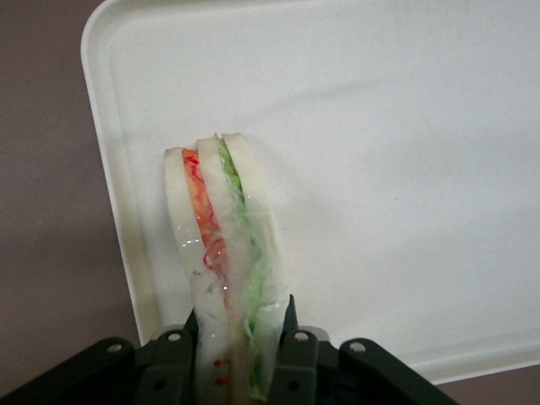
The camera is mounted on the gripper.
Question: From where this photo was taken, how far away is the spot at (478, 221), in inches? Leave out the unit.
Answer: 8.8

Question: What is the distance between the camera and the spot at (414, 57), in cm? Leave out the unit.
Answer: 20.6

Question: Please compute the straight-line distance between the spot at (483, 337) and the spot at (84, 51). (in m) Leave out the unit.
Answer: 0.319

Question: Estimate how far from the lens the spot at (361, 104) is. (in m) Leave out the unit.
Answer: 0.207

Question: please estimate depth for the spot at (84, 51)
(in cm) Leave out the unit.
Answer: 18.1

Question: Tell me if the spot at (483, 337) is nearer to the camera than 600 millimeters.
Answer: Yes.

